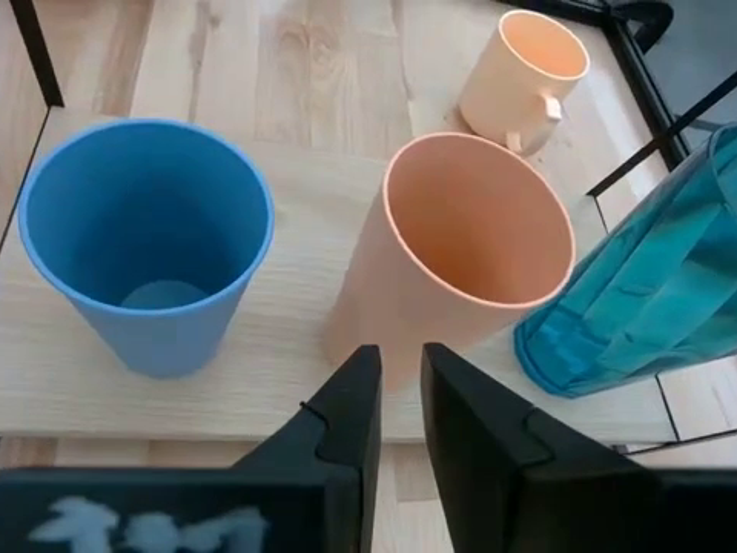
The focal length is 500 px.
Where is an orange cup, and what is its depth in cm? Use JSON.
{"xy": [462, 255], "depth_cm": 23.5}
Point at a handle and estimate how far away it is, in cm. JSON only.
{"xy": [555, 114], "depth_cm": 38.8}
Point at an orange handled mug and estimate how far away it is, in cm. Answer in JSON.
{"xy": [530, 68], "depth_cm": 39.2}
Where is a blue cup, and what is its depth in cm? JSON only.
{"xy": [145, 217], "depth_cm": 22.2}
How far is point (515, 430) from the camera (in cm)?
6.6
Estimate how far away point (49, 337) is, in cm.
23.8
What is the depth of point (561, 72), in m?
0.431
